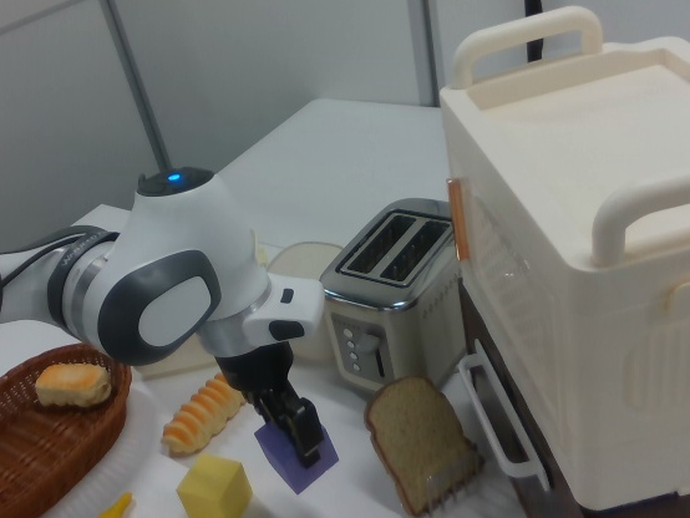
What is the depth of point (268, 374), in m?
0.739
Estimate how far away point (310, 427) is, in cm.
75.2
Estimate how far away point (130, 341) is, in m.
0.611
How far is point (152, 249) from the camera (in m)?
0.624
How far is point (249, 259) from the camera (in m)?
0.688
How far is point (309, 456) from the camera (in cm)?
79.6
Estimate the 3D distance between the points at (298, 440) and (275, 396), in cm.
5.1
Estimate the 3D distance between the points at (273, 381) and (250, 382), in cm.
2.2
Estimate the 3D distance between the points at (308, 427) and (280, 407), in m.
0.034
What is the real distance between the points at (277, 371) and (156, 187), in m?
0.225
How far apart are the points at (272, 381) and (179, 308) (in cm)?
16.2
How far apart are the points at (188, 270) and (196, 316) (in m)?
0.041
